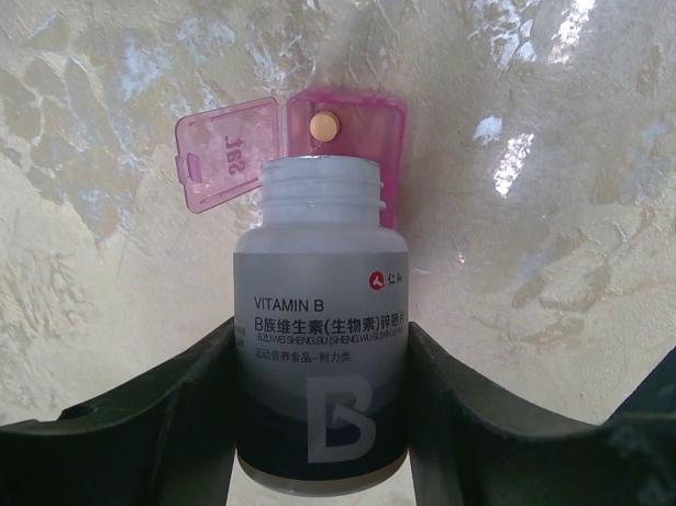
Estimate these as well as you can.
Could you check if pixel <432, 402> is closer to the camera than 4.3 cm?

No.

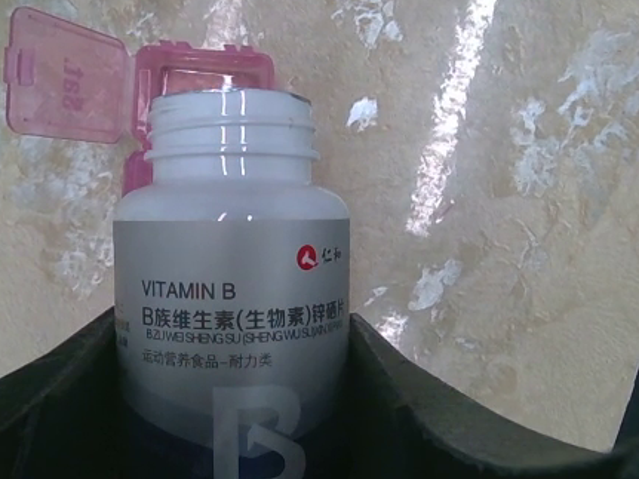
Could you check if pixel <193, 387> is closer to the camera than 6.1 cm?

No.

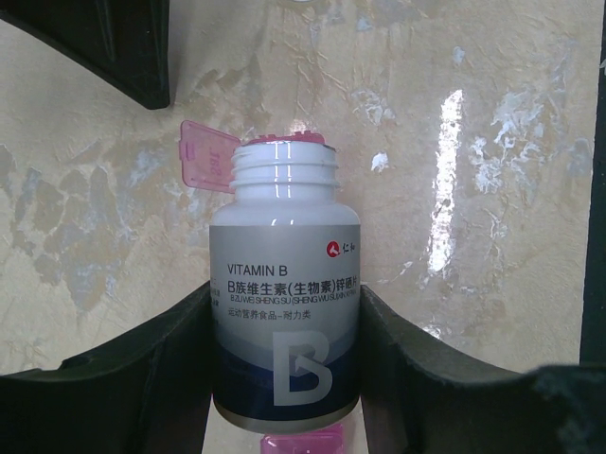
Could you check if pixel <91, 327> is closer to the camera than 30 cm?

Yes.

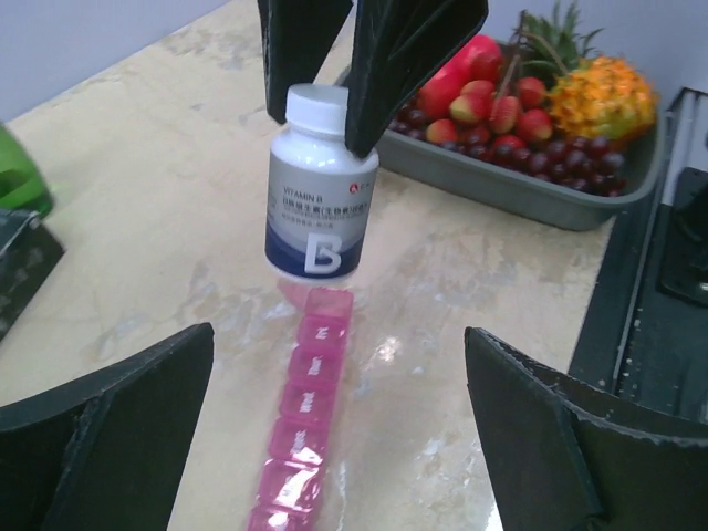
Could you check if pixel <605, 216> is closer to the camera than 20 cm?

No.

